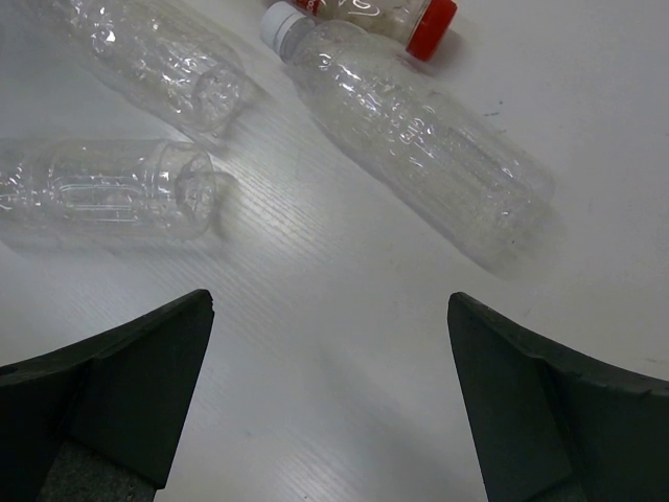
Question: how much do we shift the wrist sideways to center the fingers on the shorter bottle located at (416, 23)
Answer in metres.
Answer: right 0.052 m

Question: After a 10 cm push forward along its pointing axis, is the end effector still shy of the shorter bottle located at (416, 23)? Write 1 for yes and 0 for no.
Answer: 1

